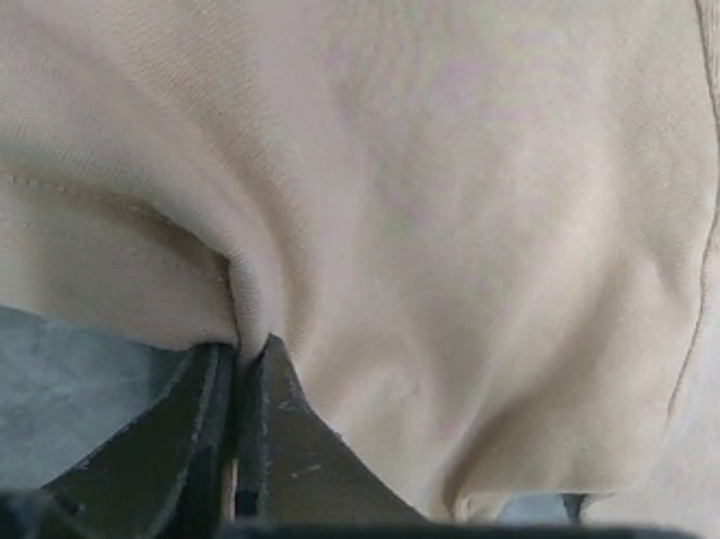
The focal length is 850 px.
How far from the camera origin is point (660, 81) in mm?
175

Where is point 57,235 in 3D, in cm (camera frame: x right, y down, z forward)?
(-5.2, -0.6, 14.3)

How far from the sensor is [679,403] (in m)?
0.21

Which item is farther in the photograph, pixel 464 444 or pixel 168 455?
pixel 464 444

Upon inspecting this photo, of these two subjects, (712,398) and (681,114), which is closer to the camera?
(681,114)

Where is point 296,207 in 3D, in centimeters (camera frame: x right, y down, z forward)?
(-1.2, -1.1, 15.4)

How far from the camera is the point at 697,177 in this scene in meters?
0.19

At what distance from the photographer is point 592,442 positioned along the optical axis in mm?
194

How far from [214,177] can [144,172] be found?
0.039 feet

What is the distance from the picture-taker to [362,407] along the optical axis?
0.18 m

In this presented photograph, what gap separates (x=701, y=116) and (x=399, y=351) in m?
0.08

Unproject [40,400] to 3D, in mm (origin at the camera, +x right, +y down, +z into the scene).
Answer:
(-63, 26, 164)

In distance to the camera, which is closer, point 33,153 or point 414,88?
point 33,153

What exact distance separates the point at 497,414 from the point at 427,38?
0.281 feet

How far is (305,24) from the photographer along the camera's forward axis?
0.15m

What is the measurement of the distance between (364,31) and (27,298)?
7.6cm

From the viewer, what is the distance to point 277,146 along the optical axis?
15.0cm

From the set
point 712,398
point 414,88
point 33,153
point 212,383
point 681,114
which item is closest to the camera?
point 212,383

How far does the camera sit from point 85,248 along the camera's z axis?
14.4 centimetres

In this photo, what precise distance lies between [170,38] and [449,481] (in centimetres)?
11.8

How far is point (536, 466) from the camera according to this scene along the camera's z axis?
0.639 ft

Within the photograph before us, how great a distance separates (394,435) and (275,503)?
0.15m

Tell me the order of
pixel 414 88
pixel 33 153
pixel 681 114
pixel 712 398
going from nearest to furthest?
pixel 33 153 < pixel 414 88 < pixel 681 114 < pixel 712 398
